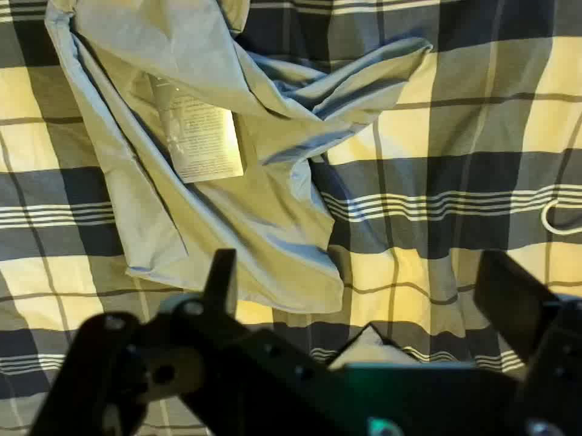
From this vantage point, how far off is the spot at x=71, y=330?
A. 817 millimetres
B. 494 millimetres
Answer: A
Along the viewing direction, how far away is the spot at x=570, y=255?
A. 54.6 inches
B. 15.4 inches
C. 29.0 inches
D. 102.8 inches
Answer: C
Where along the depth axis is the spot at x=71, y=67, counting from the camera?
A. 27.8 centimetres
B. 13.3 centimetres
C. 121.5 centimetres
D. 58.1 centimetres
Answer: D
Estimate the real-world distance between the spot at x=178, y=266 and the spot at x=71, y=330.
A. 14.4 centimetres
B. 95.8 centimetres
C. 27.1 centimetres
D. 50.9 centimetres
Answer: C
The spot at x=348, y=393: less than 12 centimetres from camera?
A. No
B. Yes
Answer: B
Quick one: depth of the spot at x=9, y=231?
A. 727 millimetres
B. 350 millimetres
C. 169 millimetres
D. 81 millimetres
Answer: A
